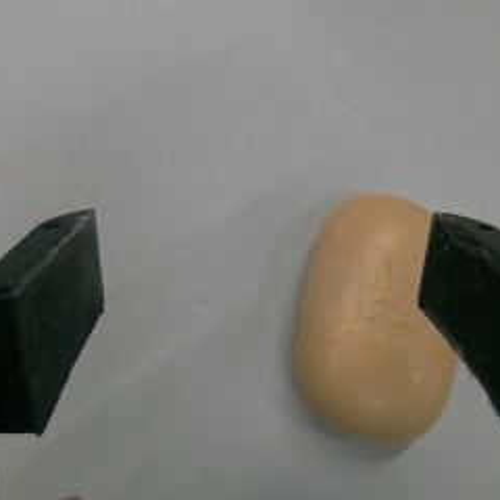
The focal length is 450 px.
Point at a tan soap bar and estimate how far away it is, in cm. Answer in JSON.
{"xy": [376, 357], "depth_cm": 15.1}
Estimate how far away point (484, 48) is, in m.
0.236
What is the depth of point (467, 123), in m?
0.219
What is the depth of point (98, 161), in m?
0.195
